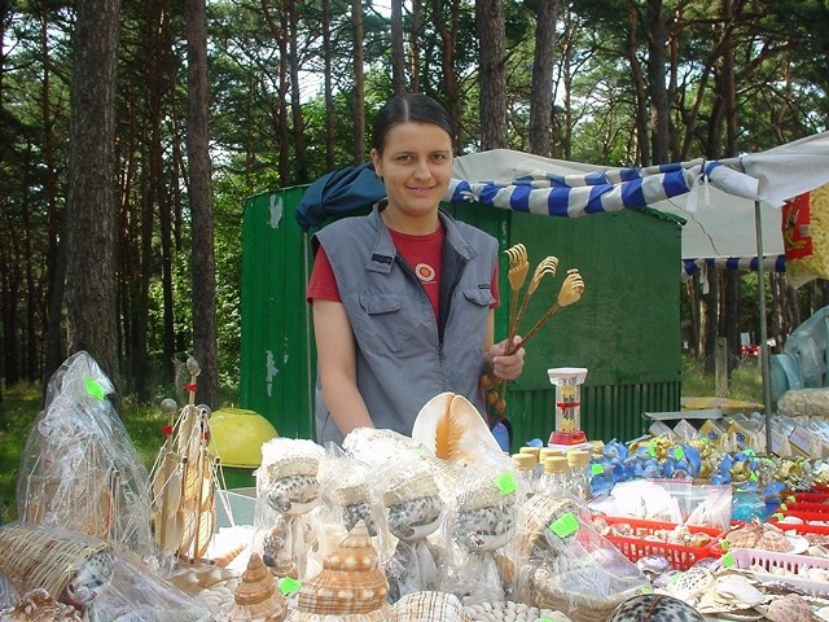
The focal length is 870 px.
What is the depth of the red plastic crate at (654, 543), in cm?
189.1
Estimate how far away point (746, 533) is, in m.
1.96
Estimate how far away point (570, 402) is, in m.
2.92
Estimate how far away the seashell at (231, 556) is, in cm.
168.3
